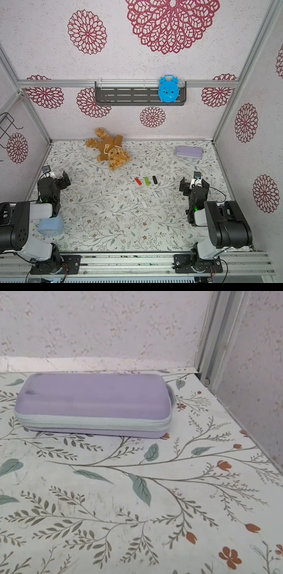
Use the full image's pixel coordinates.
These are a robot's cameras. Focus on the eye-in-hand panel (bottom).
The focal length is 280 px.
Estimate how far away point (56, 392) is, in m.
0.327
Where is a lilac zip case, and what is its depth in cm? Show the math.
Pixel: (92, 406)
Edge pixels: (16, 398), (173, 407)
Size in the image = √((173 − 16)² + (407 − 398)²) = 157 px
True size ≈ 17.8 cm
Distance from the camera = focal length × true size ÷ size in the image = 280 × 17.8 ÷ 157 = 31.7 cm
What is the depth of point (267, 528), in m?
0.243
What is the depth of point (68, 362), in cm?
47.1
